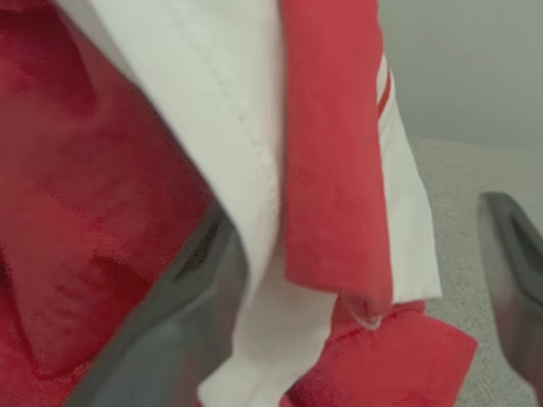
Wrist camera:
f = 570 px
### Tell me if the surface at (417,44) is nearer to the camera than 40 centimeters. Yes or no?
No

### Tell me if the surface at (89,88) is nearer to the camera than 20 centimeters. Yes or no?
Yes

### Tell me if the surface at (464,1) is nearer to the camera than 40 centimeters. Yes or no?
No

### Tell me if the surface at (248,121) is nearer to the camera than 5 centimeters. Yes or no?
No

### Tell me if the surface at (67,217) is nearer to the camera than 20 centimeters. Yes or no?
Yes

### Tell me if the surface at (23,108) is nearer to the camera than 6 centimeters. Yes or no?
No

